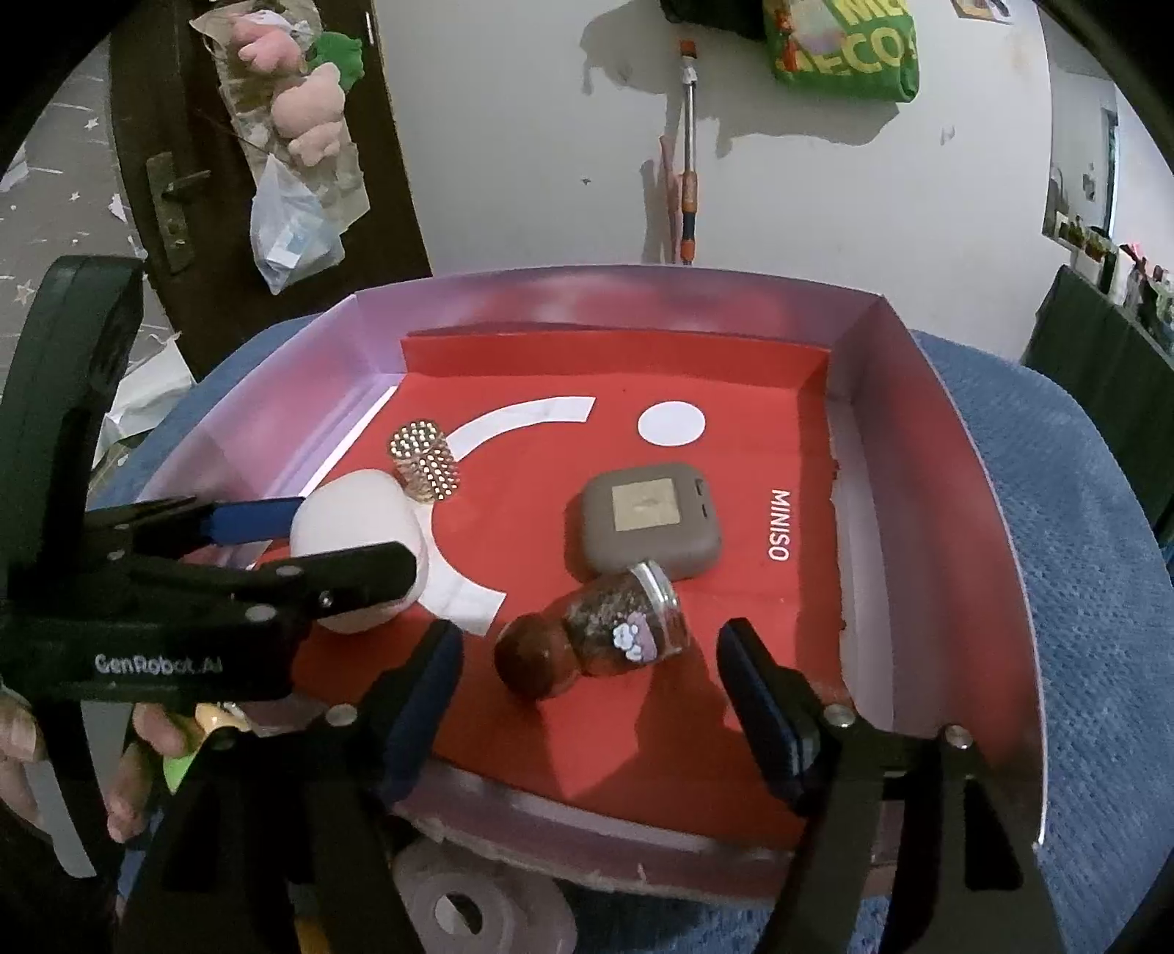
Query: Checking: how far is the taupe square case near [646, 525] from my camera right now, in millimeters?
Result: 152 millimeters
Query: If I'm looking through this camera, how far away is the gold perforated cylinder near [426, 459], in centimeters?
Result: 18.6 centimeters
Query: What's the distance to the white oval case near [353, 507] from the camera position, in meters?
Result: 0.167 meters
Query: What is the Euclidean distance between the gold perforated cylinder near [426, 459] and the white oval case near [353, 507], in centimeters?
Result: 3.8 centimeters
